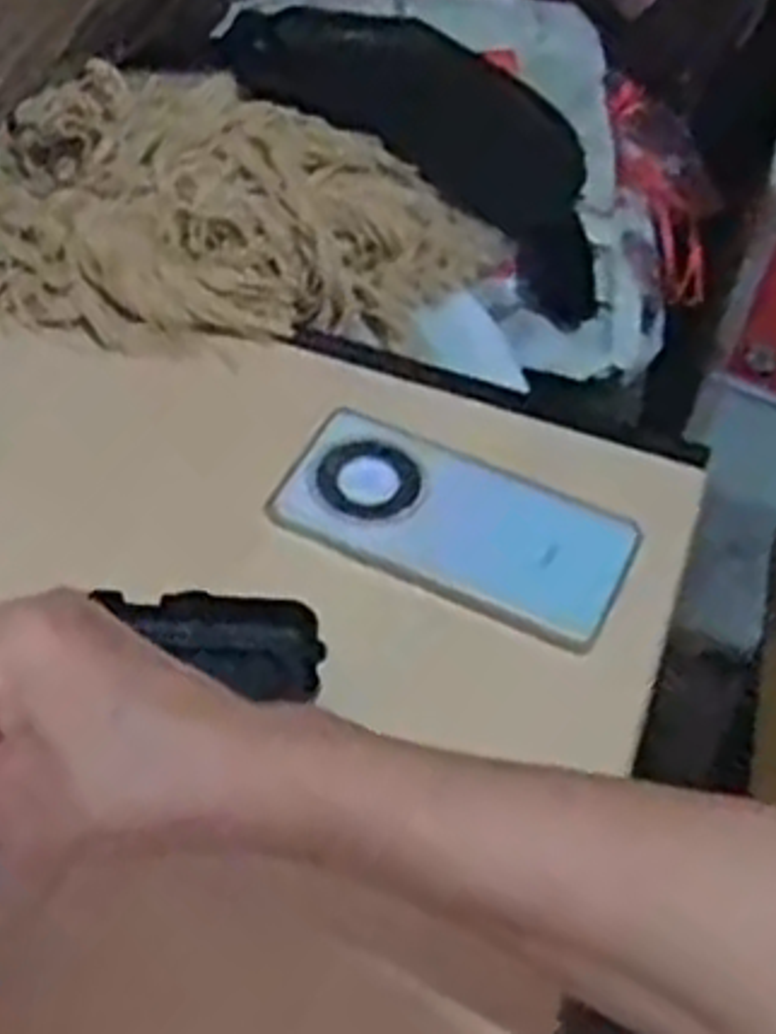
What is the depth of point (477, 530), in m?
0.691
